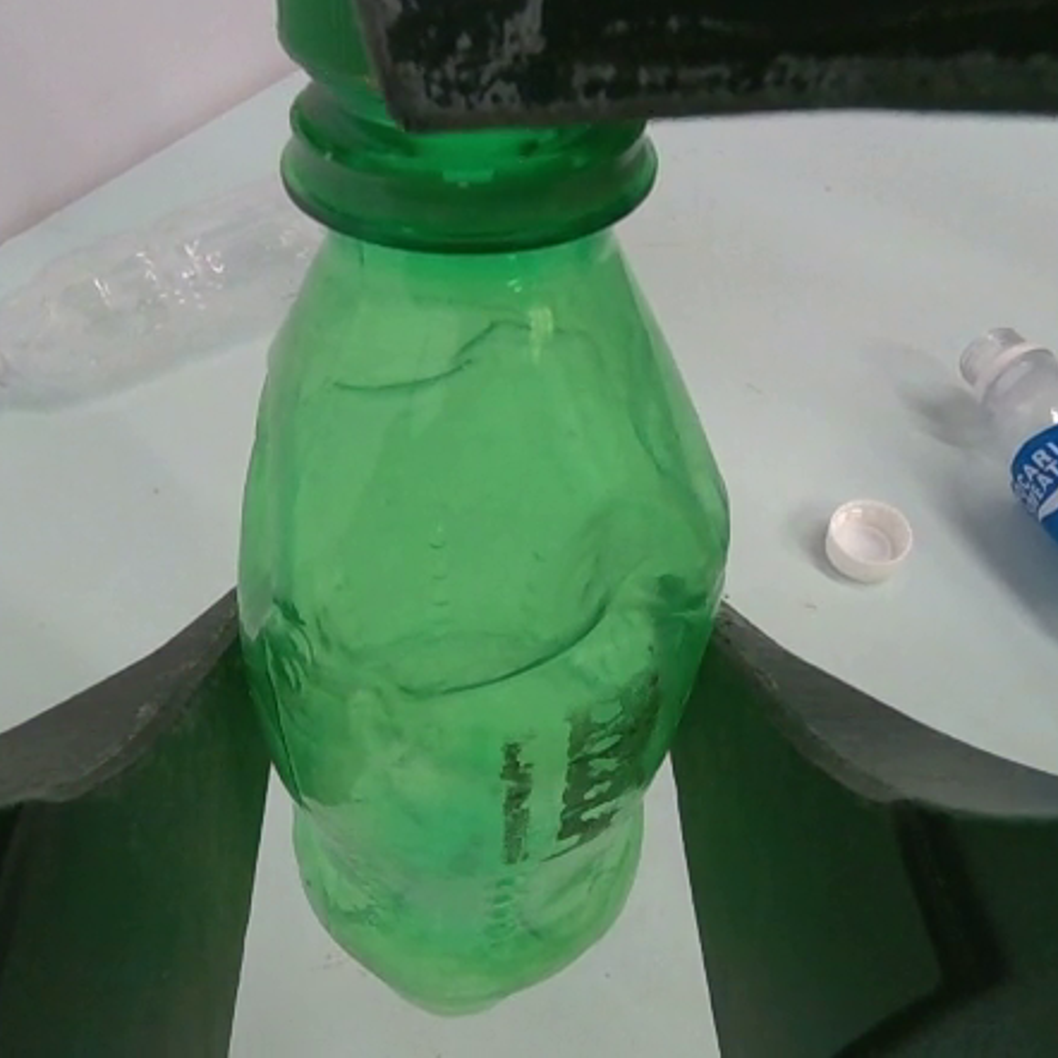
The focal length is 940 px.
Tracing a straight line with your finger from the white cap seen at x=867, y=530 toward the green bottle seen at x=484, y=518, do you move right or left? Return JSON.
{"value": "left"}
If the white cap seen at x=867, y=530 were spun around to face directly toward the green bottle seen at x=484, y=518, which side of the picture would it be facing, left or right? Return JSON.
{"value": "left"}
